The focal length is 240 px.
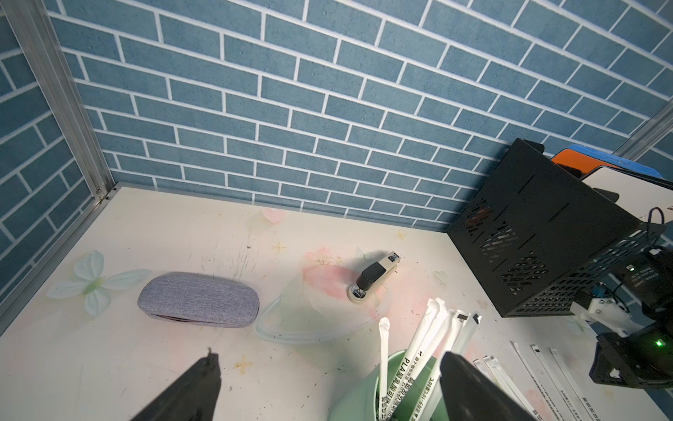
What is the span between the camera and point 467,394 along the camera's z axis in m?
0.074

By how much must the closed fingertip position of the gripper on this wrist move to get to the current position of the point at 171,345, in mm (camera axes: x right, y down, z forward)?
(-214, 101, 224)

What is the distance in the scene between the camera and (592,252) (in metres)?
0.394

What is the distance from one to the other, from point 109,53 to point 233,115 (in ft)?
0.624

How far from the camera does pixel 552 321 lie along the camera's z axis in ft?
1.850

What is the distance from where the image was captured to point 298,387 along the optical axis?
1.075ft

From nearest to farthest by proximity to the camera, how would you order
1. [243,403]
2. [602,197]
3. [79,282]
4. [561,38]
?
[243,403] < [79,282] < [602,197] < [561,38]

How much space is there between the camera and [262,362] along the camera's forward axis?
1.101ft

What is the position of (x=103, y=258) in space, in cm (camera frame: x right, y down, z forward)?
(-35.8, 4.8, 37.3)

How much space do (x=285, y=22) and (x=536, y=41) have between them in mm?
445

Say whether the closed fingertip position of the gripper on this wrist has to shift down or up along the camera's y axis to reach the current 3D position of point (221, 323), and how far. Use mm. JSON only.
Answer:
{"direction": "down", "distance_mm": 82}

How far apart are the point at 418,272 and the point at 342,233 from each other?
0.642ft

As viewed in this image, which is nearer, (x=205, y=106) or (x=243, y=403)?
(x=243, y=403)

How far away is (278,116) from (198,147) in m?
0.179

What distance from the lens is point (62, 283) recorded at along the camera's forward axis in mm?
334

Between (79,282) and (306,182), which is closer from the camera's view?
(79,282)

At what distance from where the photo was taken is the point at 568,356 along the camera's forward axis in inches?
19.74

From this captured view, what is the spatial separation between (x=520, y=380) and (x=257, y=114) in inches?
26.59

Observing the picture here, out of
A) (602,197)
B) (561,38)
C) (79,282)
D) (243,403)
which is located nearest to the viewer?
(243,403)

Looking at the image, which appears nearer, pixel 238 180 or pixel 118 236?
pixel 118 236

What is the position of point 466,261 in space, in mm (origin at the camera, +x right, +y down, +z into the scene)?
(363, 89, 622)

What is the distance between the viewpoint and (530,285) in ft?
1.568

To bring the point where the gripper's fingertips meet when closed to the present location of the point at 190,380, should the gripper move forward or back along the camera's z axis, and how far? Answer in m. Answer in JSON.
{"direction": "back", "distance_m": 0.019}

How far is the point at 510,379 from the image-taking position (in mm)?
427

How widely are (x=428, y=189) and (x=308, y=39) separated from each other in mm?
429

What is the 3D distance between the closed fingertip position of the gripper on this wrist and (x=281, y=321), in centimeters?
31.3

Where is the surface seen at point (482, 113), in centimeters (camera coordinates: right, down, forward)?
(32.9, -22.5, 50.3)
